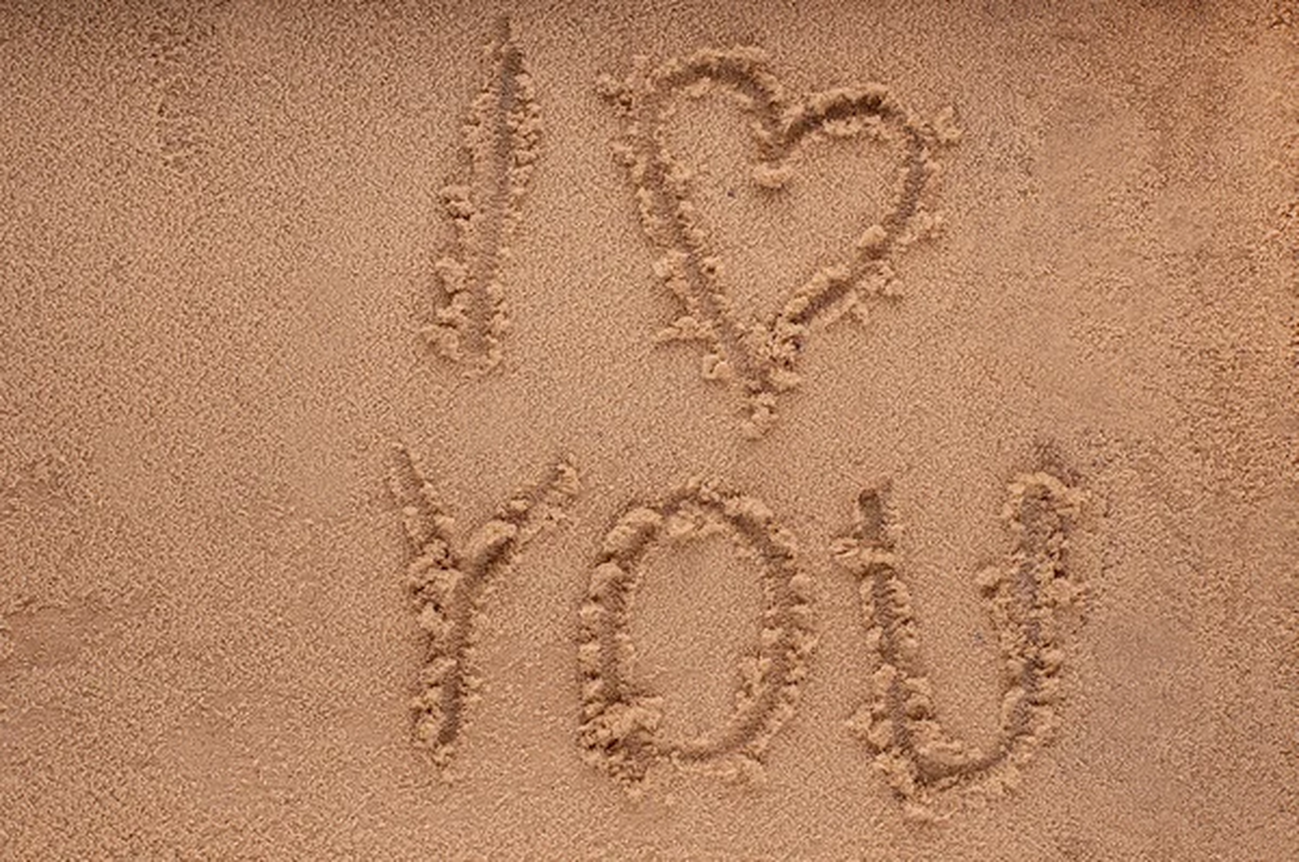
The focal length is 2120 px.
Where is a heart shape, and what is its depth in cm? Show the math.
Pixel: (773, 170)
Edge pixels: (743, 48), (769, 425)
Span in pixels = sqrt((769 - 743)**2 + (425 - 48)**2) = 378 px
Real span ~ 21.2 cm
Depth = focal length * real span / span in pixels = 2120 * 21.2 / 378 = 118.9 cm
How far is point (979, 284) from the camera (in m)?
1.191
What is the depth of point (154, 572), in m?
1.166
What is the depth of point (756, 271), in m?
1.189
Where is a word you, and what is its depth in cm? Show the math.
Pixel: (780, 629)
Edge pixels: (416, 603), (1059, 655)
Span in pixels = sqrt((1059 - 416)**2 + (655 - 603)**2) = 645 px
Real span ~ 35.6 cm
Depth = focal length * real span / span in pixels = 2120 * 35.6 / 645 = 117.0 cm
